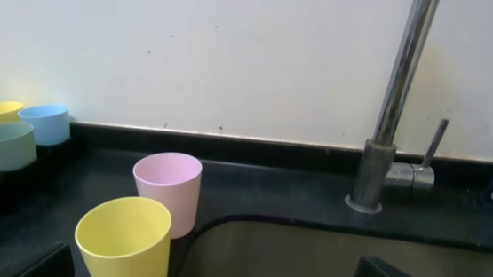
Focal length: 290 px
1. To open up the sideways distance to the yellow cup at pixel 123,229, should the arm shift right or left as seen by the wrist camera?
right
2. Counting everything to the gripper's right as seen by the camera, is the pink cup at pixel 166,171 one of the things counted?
no
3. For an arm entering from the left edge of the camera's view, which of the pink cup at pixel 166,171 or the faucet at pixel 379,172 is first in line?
the pink cup
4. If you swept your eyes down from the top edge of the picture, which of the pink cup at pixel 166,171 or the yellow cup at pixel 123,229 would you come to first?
the pink cup
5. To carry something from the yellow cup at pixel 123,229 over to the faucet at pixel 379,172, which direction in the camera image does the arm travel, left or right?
right
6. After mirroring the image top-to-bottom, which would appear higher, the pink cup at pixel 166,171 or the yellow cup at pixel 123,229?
the yellow cup
